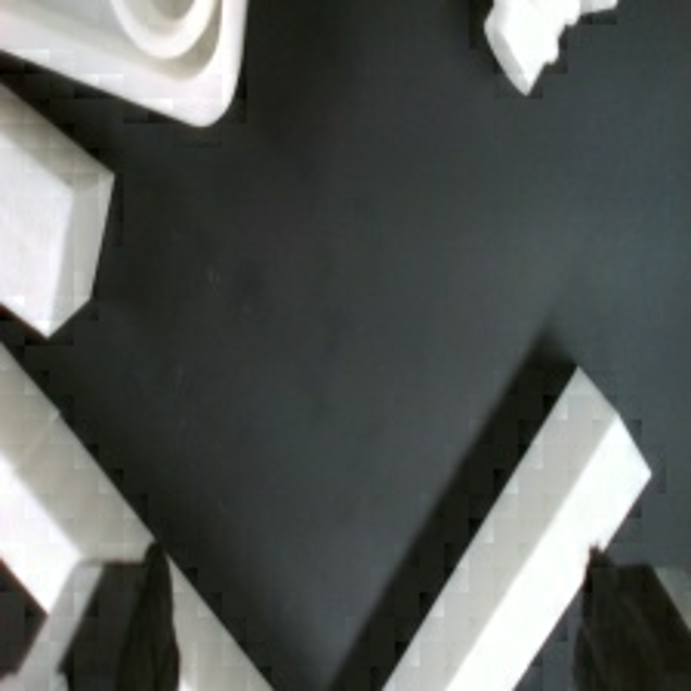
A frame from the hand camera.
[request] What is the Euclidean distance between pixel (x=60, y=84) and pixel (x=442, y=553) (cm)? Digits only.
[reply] 18.4
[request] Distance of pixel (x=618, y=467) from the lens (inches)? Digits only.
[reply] 7.0
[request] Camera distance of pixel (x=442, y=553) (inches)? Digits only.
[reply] 8.4
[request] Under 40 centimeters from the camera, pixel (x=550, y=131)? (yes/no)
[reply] yes
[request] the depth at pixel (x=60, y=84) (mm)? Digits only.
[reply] 178
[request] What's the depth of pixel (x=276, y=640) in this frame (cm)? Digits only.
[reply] 21.8
